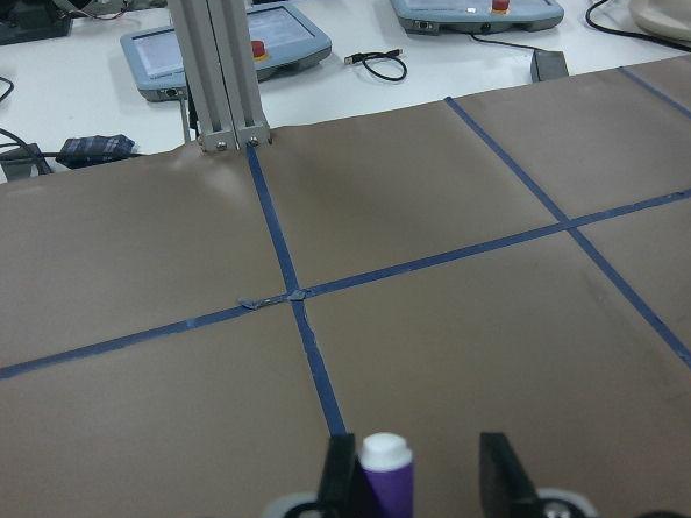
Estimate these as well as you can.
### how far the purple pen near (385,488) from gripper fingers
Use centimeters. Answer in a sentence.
Distance from the claw tips to the purple pen near (385,488) is estimated at 2.0 centimeters.

